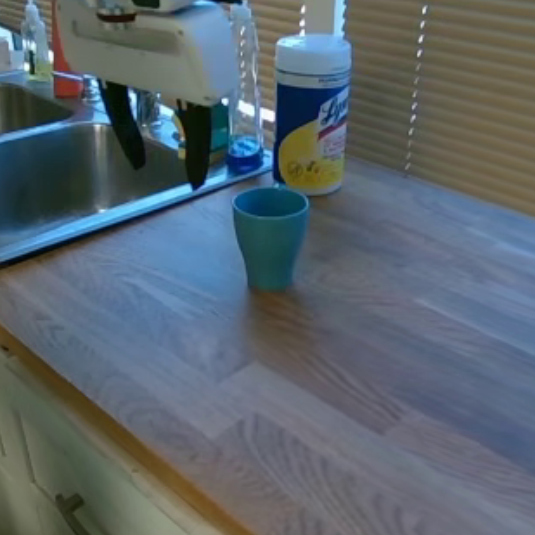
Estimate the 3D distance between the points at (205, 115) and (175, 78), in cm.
4.9
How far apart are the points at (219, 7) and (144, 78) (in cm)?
9.8
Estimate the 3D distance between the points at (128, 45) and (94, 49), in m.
0.05
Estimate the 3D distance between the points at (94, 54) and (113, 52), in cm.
3.0
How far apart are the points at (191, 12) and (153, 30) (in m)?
0.05
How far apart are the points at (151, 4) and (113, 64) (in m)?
0.11
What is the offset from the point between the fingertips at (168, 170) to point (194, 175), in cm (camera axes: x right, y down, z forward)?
3.0, 1.2, -4.1
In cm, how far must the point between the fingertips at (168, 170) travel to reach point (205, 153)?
6.0
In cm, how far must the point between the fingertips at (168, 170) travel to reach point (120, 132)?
6.1
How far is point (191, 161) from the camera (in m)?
0.64
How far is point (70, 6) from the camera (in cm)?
61.5
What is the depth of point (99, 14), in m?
0.58
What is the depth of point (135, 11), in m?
0.55
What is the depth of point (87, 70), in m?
0.65
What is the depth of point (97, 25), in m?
0.61
